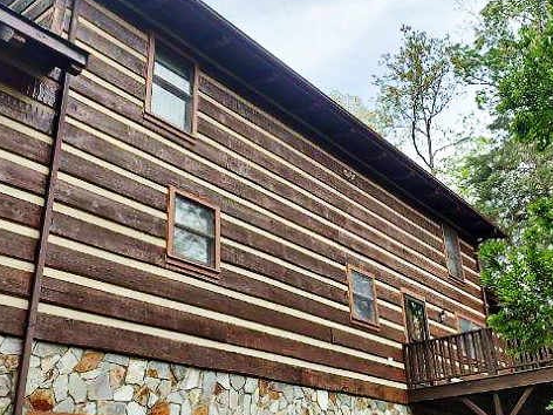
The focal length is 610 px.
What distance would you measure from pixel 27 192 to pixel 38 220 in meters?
0.30

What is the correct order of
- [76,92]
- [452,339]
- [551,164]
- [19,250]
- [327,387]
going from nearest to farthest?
[19,250] < [76,92] < [327,387] < [452,339] < [551,164]

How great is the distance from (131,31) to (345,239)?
525 centimetres

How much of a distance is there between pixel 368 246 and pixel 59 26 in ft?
22.9

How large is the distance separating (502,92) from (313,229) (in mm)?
4240

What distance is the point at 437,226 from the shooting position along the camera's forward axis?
48.7 ft

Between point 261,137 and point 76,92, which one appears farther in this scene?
point 261,137

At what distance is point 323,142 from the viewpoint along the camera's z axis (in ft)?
37.8

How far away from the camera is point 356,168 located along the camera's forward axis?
40.4 ft

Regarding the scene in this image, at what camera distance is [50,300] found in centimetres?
602

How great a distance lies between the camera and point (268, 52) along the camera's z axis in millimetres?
9446

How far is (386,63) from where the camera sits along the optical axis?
25470 mm

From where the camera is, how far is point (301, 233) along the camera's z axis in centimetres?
999

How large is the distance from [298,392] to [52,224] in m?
4.36

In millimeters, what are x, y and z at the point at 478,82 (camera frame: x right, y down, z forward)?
(5886, -3635, 17763)

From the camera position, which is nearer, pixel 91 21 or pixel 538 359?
pixel 91 21

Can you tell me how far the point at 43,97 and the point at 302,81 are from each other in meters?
4.66

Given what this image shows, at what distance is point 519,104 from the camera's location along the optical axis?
691 cm

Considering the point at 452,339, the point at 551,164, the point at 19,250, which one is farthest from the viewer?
the point at 551,164

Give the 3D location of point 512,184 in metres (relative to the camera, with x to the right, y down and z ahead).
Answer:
(10.25, -1.00, 26.61)

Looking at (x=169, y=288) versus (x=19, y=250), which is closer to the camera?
(x=19, y=250)

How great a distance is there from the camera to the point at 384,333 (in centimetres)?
1137

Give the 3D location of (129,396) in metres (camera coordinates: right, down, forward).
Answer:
(-1.53, 1.97, 6.45)
